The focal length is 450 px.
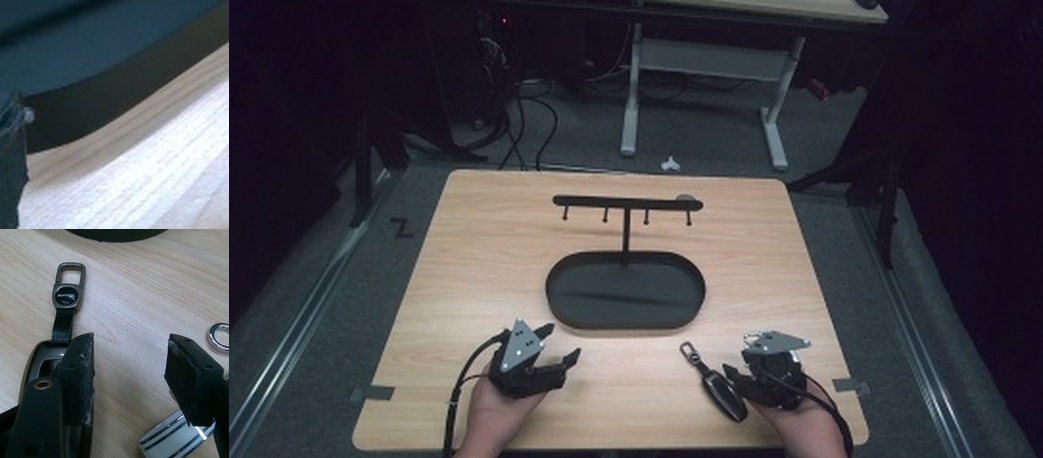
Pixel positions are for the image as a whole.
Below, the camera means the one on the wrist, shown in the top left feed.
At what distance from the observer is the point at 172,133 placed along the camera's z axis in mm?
172

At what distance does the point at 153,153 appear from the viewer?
0.542ft

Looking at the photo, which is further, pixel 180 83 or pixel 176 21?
pixel 176 21

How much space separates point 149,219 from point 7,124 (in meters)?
0.07

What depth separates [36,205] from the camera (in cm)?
15.1

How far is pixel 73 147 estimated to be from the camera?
16.7cm

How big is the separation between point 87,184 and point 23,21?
0.10m

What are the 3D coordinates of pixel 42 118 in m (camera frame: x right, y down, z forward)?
(-0.025, 0.001, 0.153)

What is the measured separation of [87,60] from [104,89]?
4.1cm

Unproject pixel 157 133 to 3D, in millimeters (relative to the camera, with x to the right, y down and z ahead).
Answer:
(16, 7, 172)

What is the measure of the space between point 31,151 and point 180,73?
0.238 feet

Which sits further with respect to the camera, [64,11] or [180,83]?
[64,11]

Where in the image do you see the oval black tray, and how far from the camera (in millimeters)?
[85,116], 163 millimeters

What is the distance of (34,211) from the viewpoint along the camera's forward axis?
149 millimetres

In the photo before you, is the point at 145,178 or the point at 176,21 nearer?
the point at 145,178

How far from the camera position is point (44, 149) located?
0.17m

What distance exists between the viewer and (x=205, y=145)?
6.63 inches

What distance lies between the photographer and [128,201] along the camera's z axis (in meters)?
0.15
